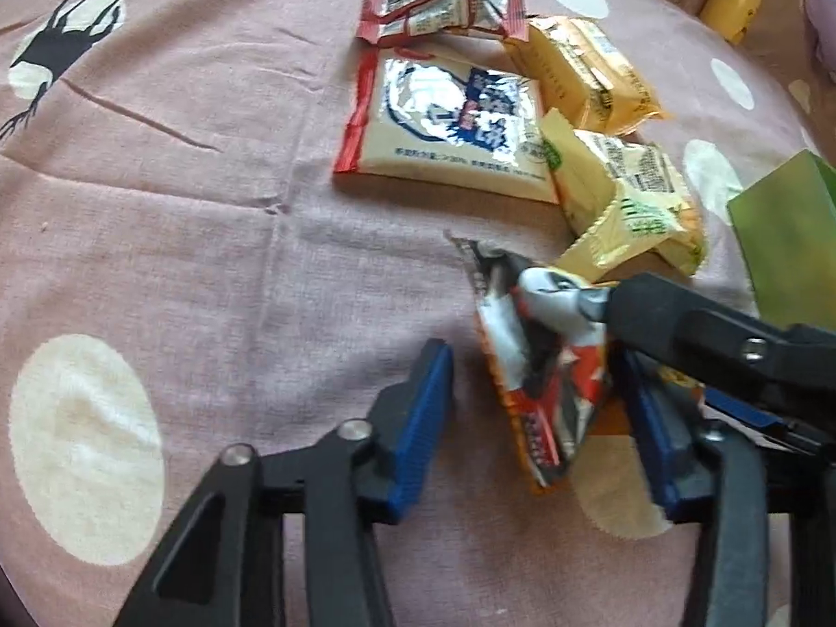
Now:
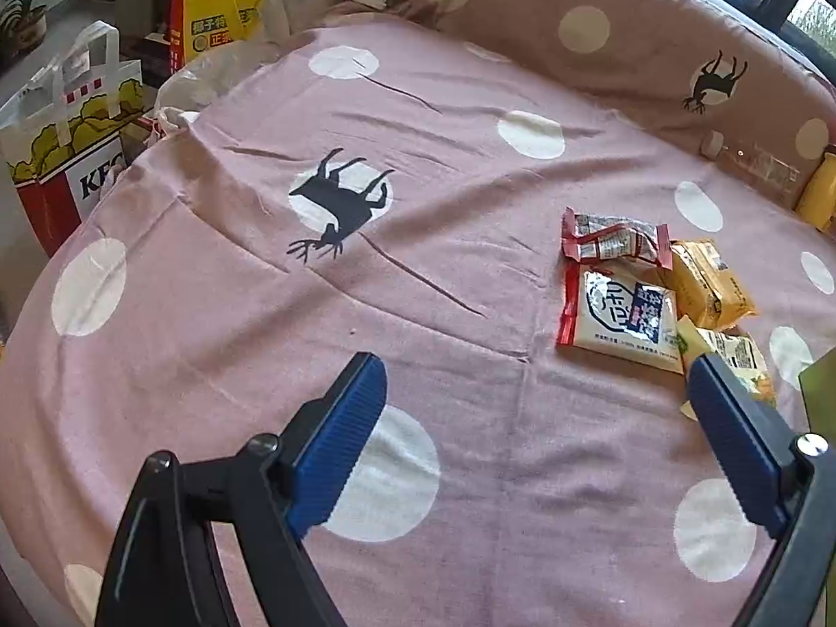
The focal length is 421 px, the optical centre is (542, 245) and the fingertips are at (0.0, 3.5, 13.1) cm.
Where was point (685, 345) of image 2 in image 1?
[557, 157]
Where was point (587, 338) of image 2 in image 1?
[384, 156]
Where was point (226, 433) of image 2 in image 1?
out of view
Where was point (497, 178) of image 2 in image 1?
out of view
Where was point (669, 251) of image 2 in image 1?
[523, 22]
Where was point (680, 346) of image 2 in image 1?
[548, 159]
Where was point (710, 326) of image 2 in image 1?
[597, 128]
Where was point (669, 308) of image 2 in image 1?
[528, 103]
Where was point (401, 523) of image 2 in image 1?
[135, 531]
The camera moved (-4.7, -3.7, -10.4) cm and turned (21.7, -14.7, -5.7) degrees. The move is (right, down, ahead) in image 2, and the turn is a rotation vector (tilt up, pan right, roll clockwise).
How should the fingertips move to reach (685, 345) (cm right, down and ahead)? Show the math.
In image 1: (557, 157)
Lens distortion: too large to triangulate
Depth ≈ 27.7 cm
Right of the camera ≈ 10.0 cm
Down from the camera ≈ 7.0 cm
From the fingertips = (right, down, depth) - fingertips = (10.0, 7.0, 27.7) - (0.0, 3.5, 13.1) = (10.0, 3.5, 14.6) cm
Would the fingertips close on that exact spot? no
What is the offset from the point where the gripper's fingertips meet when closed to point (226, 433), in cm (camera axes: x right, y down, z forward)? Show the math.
In image 1: out of view, so can't triangulate
Depth ≈ 13.9 cm
Right of the camera ≈ -14.6 cm
Down from the camera ≈ 8.7 cm
From the fingertips = (right, down, depth) - fingertips = (-14.6, 8.7, 13.9) - (0.0, 3.5, 13.1) = (-14.6, 5.2, 0.8) cm
Would the fingertips close on that exact spot? no
